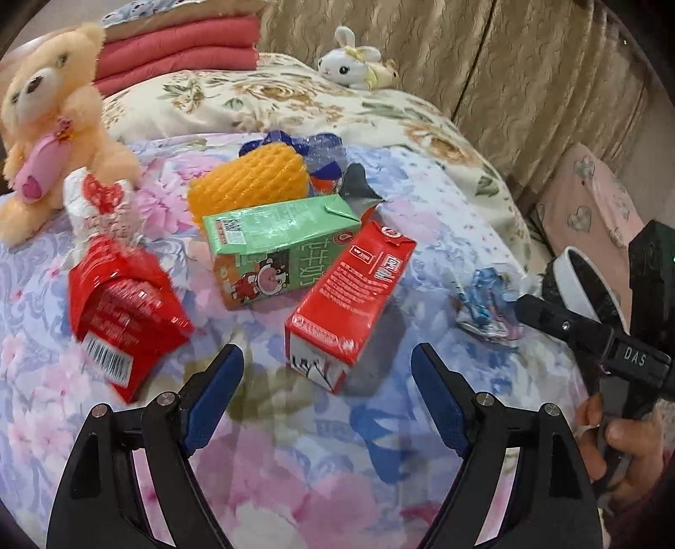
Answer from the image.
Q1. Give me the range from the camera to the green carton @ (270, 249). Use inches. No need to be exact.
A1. Approximately 5 in

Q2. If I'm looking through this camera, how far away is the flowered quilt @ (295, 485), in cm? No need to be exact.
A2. Approximately 9 cm

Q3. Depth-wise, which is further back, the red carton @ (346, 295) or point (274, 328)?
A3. Point (274, 328)

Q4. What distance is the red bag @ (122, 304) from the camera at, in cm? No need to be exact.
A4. Approximately 9 cm

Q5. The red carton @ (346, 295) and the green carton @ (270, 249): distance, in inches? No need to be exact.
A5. Approximately 2 in

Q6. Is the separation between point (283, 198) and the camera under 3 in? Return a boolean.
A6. False

